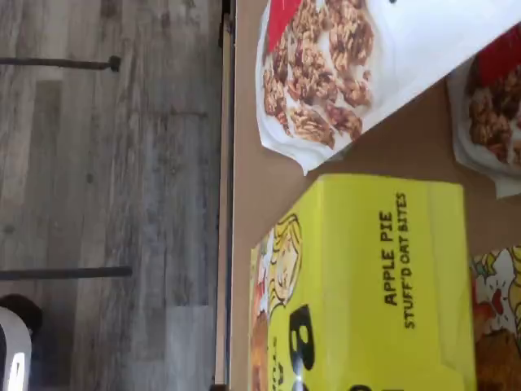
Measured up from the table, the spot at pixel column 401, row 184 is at 15.3 cm.
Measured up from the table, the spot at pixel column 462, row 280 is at 15.1 cm.
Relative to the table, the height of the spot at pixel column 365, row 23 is 13.0 cm.
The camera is 29.3 cm above the table.
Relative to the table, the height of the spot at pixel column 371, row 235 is 15.3 cm.
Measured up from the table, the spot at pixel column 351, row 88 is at 10.4 cm.
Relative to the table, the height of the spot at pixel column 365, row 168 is 0.0 cm.
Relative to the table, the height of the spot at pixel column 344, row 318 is 15.2 cm.
